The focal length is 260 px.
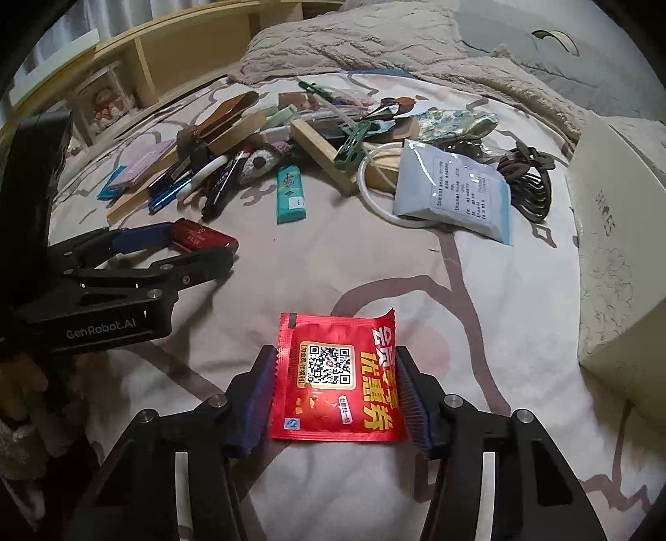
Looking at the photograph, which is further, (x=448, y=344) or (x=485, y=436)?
(x=448, y=344)

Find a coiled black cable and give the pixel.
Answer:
[528, 179]

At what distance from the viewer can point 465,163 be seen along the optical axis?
0.560 ft

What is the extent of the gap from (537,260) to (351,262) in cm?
14.5

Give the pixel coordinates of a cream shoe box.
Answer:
[616, 233]

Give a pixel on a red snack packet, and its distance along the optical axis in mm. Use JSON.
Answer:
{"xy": [337, 379], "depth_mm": 110}

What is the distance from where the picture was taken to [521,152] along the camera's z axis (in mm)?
163

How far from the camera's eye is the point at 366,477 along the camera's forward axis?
0.090m

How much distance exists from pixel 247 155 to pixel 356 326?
0.622ft

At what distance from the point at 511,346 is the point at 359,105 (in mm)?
287

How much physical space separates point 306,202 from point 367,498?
196 mm

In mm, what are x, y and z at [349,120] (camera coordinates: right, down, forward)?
(13, -156, 205)

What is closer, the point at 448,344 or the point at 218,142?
the point at 448,344

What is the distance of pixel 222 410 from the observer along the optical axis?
0.230ft

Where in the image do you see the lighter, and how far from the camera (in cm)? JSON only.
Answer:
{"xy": [204, 237], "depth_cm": 15.8}

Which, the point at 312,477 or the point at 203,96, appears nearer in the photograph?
the point at 312,477

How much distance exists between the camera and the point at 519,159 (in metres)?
0.169

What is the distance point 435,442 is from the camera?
62 mm

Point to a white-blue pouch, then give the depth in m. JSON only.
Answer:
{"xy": [453, 192], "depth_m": 0.164}

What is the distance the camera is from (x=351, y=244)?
0.541 feet

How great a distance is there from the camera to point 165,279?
10.1 centimetres

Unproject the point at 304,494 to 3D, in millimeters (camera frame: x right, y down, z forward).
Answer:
(-13, 90, 85)
